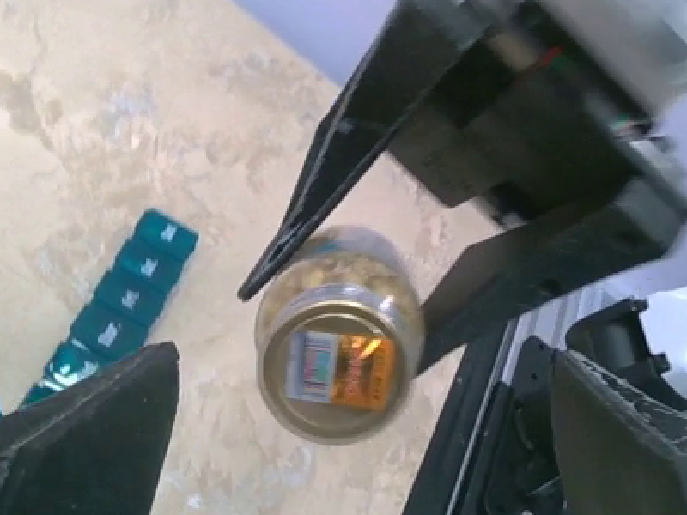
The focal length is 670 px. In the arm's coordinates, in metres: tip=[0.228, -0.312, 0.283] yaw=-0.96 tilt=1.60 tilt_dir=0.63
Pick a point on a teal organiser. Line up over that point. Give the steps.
Teal organiser: at (121, 311)
Going straight down, the gripper lands at: (301, 427)
Error right in the image ≈ -0.040 m
Error up in the image ≈ 0.166 m
Image right, in the arm's axes = (cos(yaw), sin(yaw)) = (cos(-0.96), sin(-0.96)) = (0.574, -0.819)
Image up, in the arm's axes = (-sin(yaw), cos(yaw)) = (0.819, 0.574)
Move = error right × image right + error up × image up = -0.040 × (0.574, -0.819) + 0.166 × (0.819, 0.574) = (0.113, 0.128) m
Goal = tip + move = (0.228, -0.312) + (0.113, 0.128) = (0.341, -0.184) m
Distance to move = √(0.113² + 0.128²) = 0.171 m
Lined up before moving (within 0.02 m)? 0.171 ≥ 0.02, so no
